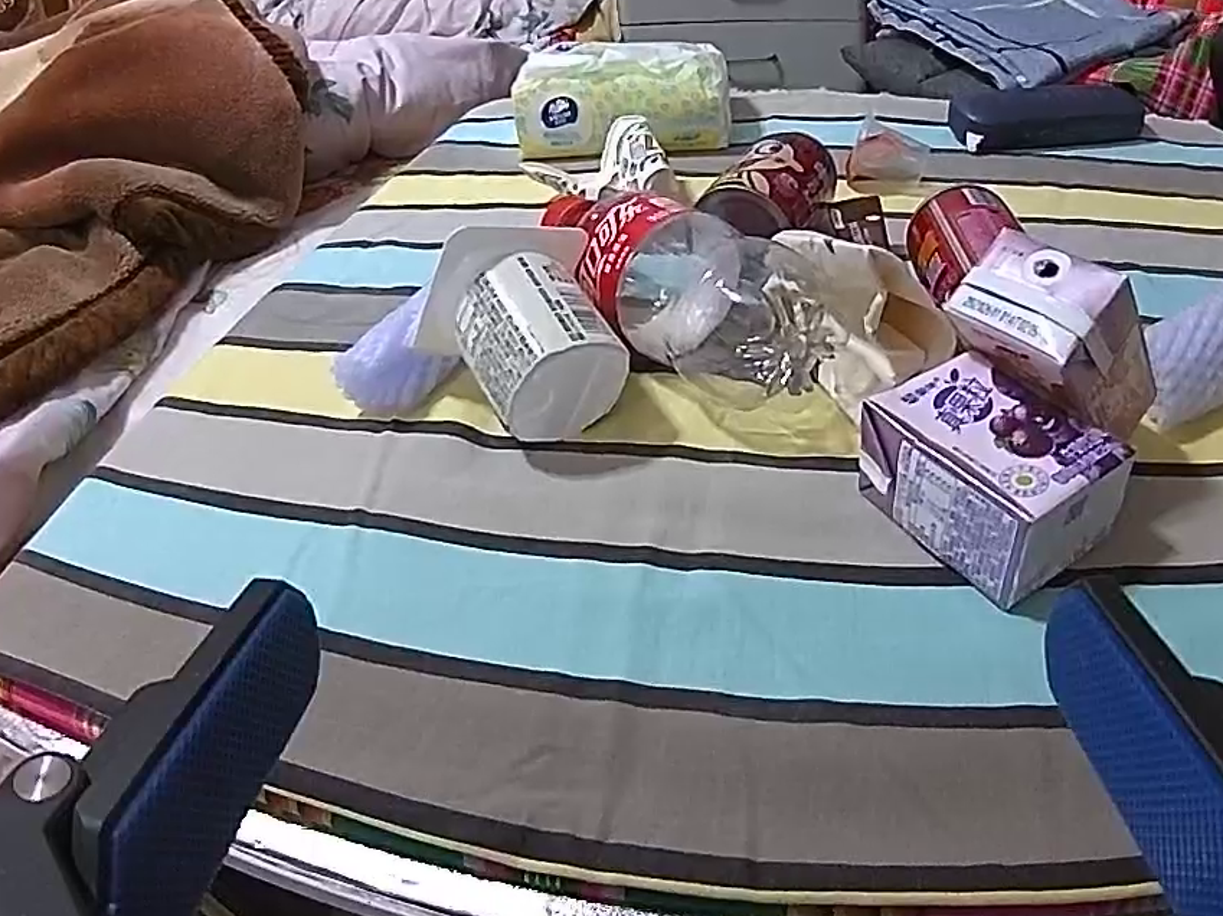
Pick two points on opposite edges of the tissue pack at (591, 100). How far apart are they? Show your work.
Real span ≈ 13.5 cm
Edge pixels: (512, 106), (729, 92)
Span in the image = √((729 - 512)² + (106 - 92)²) = 217 px
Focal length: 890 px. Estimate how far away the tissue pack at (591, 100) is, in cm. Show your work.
Depth = focal length × real span / span in the image = 890 × 13.5 / 217 = 55.4 cm
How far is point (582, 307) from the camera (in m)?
0.30
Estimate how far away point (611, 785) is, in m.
0.19
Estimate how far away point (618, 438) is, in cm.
30.9
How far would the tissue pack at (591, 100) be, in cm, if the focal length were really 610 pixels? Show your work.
Depth = focal length × real span / span in the image = 610 × 13.5 / 217 = 37.9 cm
